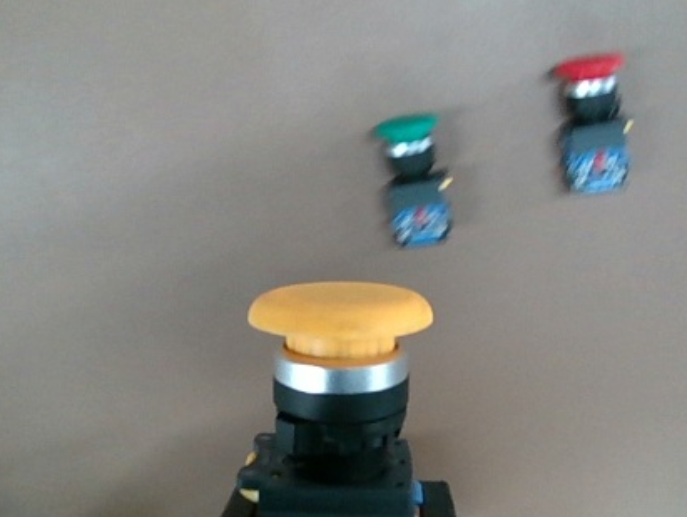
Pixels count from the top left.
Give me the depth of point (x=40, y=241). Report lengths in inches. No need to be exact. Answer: 19 in
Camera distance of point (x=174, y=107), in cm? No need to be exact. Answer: 43 cm
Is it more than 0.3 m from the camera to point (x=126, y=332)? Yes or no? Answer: yes
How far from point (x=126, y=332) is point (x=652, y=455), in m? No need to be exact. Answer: 0.40 m
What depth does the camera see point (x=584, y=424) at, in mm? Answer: 465 mm
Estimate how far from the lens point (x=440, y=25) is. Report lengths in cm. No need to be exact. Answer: 39 cm
